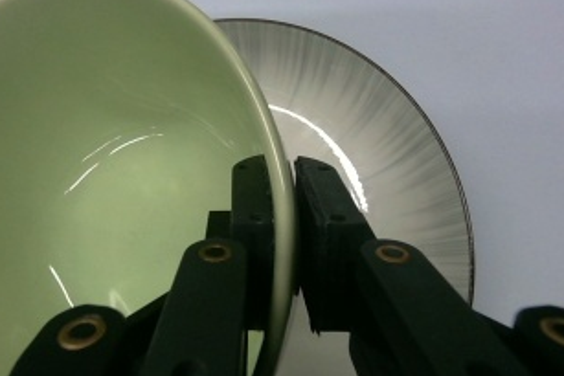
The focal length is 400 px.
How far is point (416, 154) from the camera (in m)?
0.14
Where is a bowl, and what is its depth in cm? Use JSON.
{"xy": [59, 173], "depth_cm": 17.3}
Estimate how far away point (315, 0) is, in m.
0.19
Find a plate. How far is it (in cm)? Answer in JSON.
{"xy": [383, 138], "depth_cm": 14.8}
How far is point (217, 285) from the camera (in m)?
0.06
